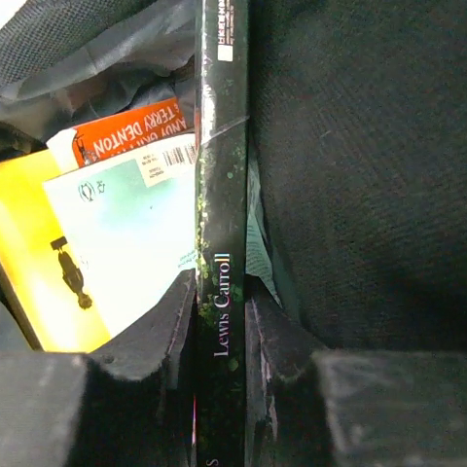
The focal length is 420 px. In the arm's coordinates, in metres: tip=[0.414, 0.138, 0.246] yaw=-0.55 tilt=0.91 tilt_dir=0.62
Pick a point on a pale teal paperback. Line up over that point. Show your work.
Pale teal paperback: pixel (125, 223)
Where the gripper would land: (135, 249)
Error right in the image ≈ -0.005 m
Error up in the image ≈ 0.017 m
Image right, in the arm's axes = (cos(yaw), sin(yaw)) = (cos(-0.55), sin(-0.55)) = (0.853, -0.523)
Image up, in the arm's axes = (-sin(yaw), cos(yaw)) = (0.523, 0.853)
Move = error right × image right + error up × image up = -0.005 × (0.853, -0.523) + 0.017 × (0.523, 0.853) = (0.005, 0.017) m
New position = tip + move = (0.414, 0.138) + (0.005, 0.017) = (0.419, 0.155) m
Length of the move = √(0.005² + 0.017²) = 0.018 m
Already lined up (within 0.02 m)? 0.018 < 0.02, so yes
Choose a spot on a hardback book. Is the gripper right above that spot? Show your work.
Hardback book: pixel (222, 146)
Where the gripper would land: (135, 249)
Error right in the image ≈ -0.018 m (measured in the arm's xy plane; from this camera angle, the point appears right of the landing spot)
Error up in the image ≈ 0.042 m
Image right, in the arm's axes = (cos(yaw), sin(yaw)) = (cos(-0.55), sin(-0.55)) = (0.853, -0.523)
Image up, in the arm's axes = (-sin(yaw), cos(yaw)) = (0.523, 0.853)
Move = error right × image right + error up × image up = -0.018 × (0.853, -0.523) + 0.042 × (0.523, 0.853) = (0.007, 0.045) m
New position = tip + move = (0.414, 0.138) + (0.007, 0.045) = (0.421, 0.183) m
Length of the move = √(0.007² + 0.045²) = 0.046 m
Lined up (within 0.02 m)? 0.046 ≥ 0.02, so no
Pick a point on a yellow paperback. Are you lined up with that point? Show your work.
Yellow paperback: pixel (14, 233)
Where the gripper would land: (135, 249)
Error right in the image ≈ -0.067 m
Error up in the image ≈ 0.009 m
Image right, in the arm's axes = (cos(yaw), sin(yaw)) = (cos(-0.55), sin(-0.55)) = (0.853, -0.523)
Image up, in the arm's axes = (-sin(yaw), cos(yaw)) = (0.523, 0.853)
Move = error right × image right + error up × image up = -0.067 × (0.853, -0.523) + 0.009 × (0.523, 0.853) = (-0.052, 0.043) m
New position = tip + move = (0.414, 0.138) + (-0.052, 0.043) = (0.362, 0.181) m
Length of the move = √((-0.052)² + 0.043²) = 0.067 m
Lined up (within 0.02 m)? 0.067 ≥ 0.02, so no
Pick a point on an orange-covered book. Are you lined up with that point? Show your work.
Orange-covered book: pixel (125, 131)
Where the gripper would land: (135, 249)
Error right in the image ≈ 0.000 m
Error up in the image ≈ 0.075 m
Image right, in the arm's axes = (cos(yaw), sin(yaw)) = (cos(-0.55), sin(-0.55)) = (0.853, -0.523)
Image up, in the arm's axes = (-sin(yaw), cos(yaw)) = (0.523, 0.853)
Move = error right × image right + error up × image up = 0.000 × (0.853, -0.523) + 0.075 × (0.523, 0.853) = (0.039, 0.064) m
New position = tip + move = (0.414, 0.138) + (0.039, 0.064) = (0.453, 0.202) m
Length of the move = √(0.039² + 0.064²) = 0.075 m
Lined up (within 0.02 m)? 0.075 ≥ 0.02, so no
